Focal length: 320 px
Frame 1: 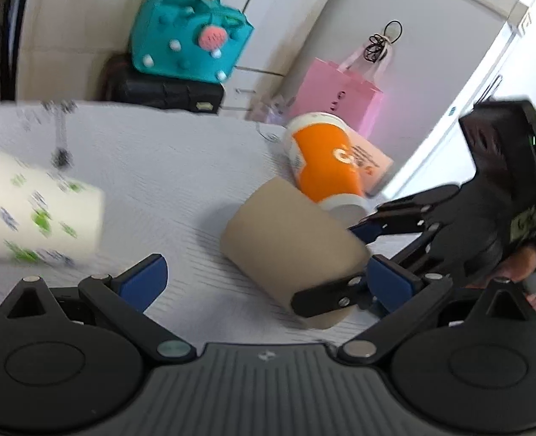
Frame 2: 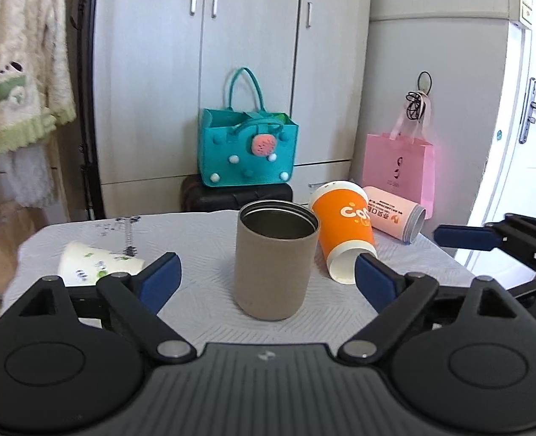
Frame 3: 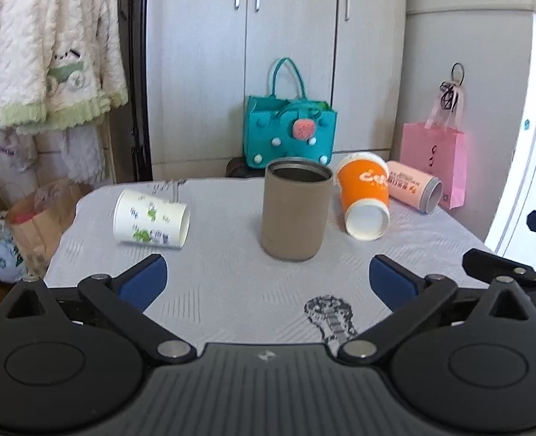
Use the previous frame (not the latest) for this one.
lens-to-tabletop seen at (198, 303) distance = 32 centimetres.
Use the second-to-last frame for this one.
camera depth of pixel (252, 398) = 5 centimetres.
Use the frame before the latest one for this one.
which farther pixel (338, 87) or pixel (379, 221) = Pixel (338, 87).
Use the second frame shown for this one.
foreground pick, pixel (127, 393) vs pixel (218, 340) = Pixel (127, 393).
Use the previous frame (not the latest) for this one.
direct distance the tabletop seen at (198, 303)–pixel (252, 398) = 28 centimetres.
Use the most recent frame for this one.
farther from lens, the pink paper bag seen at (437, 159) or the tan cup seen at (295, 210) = The pink paper bag.
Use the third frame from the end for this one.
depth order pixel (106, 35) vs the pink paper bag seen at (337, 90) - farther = The pink paper bag seen at (337, 90).
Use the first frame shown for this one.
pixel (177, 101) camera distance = 77 centimetres.
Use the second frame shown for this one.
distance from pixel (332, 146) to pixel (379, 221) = 87 centimetres.
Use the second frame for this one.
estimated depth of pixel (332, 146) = 128 centimetres.
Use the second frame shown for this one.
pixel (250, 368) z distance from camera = 5 centimetres.
